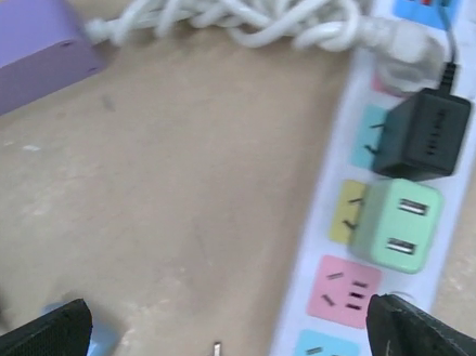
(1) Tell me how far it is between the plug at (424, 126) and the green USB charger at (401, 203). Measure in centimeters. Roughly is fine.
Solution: 4 centimeters
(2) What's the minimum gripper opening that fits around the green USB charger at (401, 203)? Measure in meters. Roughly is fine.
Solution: 0.04 meters
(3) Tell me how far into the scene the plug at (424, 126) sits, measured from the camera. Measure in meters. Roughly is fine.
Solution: 0.20 meters
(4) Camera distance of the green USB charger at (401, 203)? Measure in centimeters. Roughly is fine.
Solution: 21 centimeters
